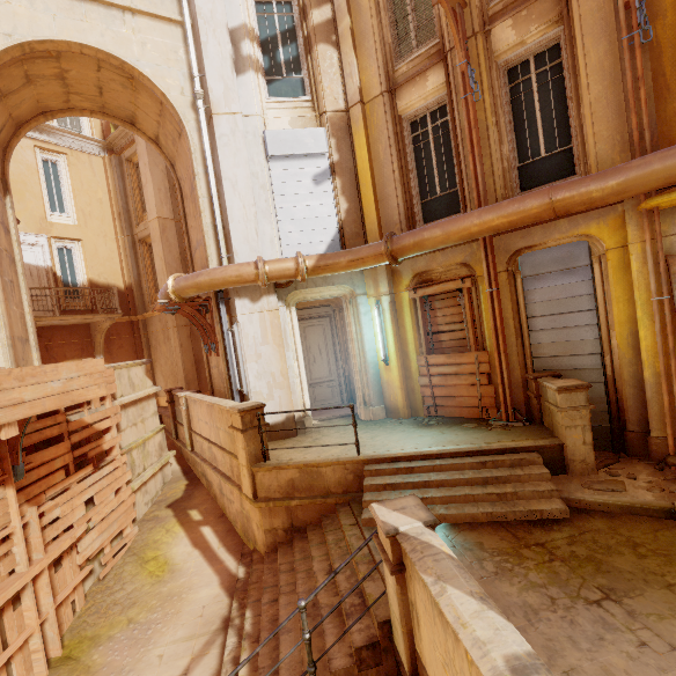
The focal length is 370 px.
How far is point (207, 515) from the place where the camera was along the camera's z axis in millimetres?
9559

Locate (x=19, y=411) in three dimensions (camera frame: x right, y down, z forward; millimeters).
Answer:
(-3688, 854, 4293)

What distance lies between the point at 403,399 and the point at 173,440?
10153 mm

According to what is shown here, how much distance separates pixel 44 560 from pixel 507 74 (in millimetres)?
12240

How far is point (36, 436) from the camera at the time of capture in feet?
20.8

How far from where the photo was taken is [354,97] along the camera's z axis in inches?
367

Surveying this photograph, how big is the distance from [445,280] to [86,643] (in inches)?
371

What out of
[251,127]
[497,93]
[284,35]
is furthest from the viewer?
[284,35]

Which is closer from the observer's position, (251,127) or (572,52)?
(572,52)

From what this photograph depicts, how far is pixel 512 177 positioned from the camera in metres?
7.62

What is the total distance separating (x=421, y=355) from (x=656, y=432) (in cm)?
448

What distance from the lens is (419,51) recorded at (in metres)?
8.59

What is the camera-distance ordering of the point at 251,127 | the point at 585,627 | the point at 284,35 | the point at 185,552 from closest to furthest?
the point at 585,627
the point at 185,552
the point at 251,127
the point at 284,35

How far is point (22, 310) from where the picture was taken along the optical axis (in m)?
9.14

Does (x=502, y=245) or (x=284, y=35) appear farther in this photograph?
(x=284, y=35)

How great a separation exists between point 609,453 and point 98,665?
9292mm

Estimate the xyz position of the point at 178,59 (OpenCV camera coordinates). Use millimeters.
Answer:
(-3824, -6685, 9063)

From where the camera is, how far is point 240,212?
8.98 m

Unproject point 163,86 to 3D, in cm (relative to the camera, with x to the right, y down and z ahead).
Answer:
(-410, -592, 886)

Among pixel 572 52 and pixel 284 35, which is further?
pixel 284 35

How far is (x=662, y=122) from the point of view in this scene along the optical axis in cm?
598

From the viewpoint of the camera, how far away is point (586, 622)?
347 cm

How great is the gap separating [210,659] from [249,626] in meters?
0.71
